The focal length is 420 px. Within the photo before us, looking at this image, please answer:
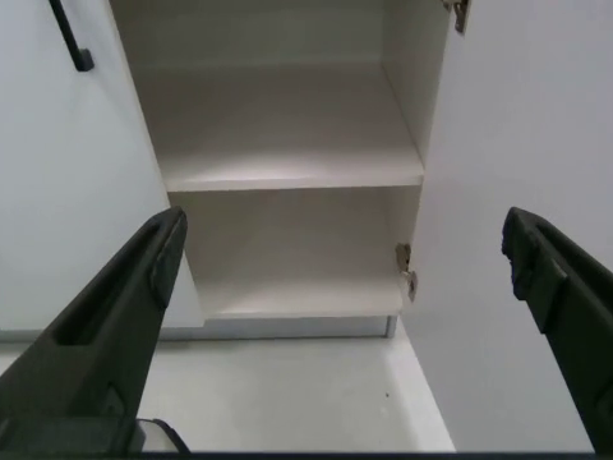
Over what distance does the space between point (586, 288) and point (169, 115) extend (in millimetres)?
768

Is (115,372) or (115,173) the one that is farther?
(115,173)

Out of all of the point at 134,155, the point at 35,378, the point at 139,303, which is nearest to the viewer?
the point at 35,378

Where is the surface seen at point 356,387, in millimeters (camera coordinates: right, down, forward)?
(93, 293, 767)

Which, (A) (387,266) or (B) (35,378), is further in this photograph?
(A) (387,266)

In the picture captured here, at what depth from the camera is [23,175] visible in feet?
1.862

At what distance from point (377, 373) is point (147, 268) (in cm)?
75.6

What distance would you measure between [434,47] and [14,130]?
536mm

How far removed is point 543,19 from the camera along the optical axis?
30.8cm

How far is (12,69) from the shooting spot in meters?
0.477

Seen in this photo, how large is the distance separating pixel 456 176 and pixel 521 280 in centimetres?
39.7

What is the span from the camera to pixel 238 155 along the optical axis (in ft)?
2.104

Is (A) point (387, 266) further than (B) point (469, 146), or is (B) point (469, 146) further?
(A) point (387, 266)

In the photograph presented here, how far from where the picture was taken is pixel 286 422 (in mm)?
729

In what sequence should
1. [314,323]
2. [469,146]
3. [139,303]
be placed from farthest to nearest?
[314,323] → [469,146] → [139,303]

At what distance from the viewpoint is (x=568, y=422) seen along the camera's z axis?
0.333 metres

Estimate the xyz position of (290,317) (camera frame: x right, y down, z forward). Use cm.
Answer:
(-3.0, 15.9, 75.3)

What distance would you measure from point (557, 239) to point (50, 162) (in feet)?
2.006

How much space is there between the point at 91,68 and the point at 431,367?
23.88 inches

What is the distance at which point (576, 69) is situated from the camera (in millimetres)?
281

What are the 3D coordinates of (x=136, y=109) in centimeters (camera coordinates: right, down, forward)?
(-20.4, -14.4, 50.0)

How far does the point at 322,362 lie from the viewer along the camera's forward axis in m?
0.812

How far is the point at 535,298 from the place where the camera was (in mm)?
103
